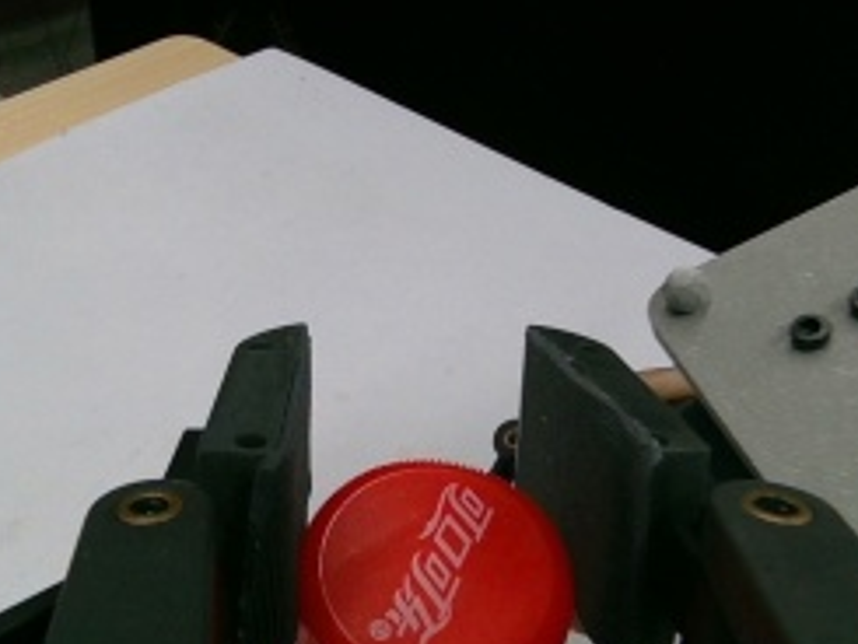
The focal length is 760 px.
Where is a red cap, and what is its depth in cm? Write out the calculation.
Pixel: (439, 603)
Edge pixels: (301, 613), (566, 635)
Span in the image = sqrt((566 - 301)^2 + (635 - 613)^2) = 266 px
True span: about 2.9 cm
Depth = focal length * true span / span in the image = 760 * 2.9 / 266 = 8.3 cm
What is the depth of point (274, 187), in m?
0.46
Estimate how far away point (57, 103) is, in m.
0.53
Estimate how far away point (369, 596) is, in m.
0.08
